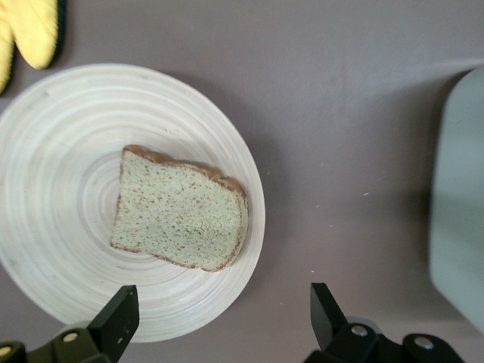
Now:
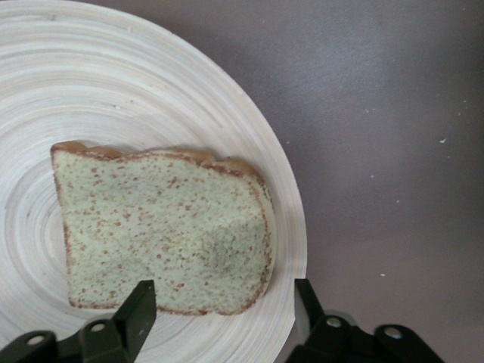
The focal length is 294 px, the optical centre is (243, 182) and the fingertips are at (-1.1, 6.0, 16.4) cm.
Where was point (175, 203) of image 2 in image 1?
[190, 197]
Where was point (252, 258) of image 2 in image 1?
[229, 239]
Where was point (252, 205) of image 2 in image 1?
[236, 208]
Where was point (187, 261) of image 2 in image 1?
[189, 233]
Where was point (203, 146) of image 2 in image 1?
[214, 166]
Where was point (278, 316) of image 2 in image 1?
[238, 279]
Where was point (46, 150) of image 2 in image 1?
[117, 146]
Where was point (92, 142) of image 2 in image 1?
[146, 148]
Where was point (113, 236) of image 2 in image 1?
[148, 208]
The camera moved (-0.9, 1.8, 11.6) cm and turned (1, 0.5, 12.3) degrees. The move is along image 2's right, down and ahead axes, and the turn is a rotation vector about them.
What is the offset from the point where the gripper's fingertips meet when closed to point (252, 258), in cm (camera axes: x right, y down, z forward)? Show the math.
Same point in image 1: (229, 239)
Lens distortion: small
Corrected for the turn = (229, 239) rotated by (-1, -0.5, -12.3) degrees = (239, 246)
Disparity in x = 239 - 252 = -13 px
Pixels from centre = 239 - 243 = -4 px
Depth = (focal length · move right - pixels from centre · move ahead) / disparity = (294 · (-0.9) - (-4) · 11.6) / (-13) = (-264.6 - (-46.4)) / (-13) = -218.2 / (-13) = 16.8 cm
Right of the camera = (x - centre x) · depth / focal length = (252 - 243) · 16.8 / 294 = 0.5 cm
Down from the camera = (y - centre y) · depth / focal length = (258 - 182) · 16.8 / 294 = 4.3 cm
Offset = (right, down, depth) - fingertips = (0.5, 4.3, 16.8) - (-1.1, 6.0, 16.4) = (1.6, -1.7, 0.4) cm
Between the fingers? maybe
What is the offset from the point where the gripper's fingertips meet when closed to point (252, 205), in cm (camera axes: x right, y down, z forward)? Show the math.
Same point in image 1: (236, 208)
Lens distortion: small, but the shift is too small to rely on once the turn is undone
Estimated depth ≈ 16.8 cm
Right of the camera = (x - centre x) · depth / focal length = (252 - 243) · 16.8 / 294 = 0.5 cm
Down from the camera = (y - centre y) · depth / focal length = (205 - 182) · 16.8 / 294 = 1.3 cm
Offset = (right, down, depth) - fingertips = (0.5, 1.3, 16.8) - (-1.1, 6.0, 16.4) = (1.6, -4.7, 0.4) cm
Between the fingers? no
